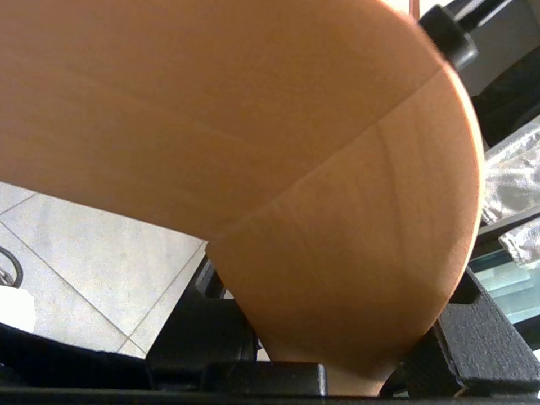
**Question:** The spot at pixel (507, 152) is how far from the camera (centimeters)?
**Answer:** 74.6 cm

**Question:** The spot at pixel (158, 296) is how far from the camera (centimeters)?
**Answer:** 154.2 cm

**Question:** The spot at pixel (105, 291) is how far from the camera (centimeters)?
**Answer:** 139.8 cm

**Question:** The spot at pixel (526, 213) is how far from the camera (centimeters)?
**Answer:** 78.3 cm

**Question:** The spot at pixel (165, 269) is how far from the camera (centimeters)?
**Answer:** 164.6 cm

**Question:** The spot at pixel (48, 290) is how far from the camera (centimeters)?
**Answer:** 127.0 cm

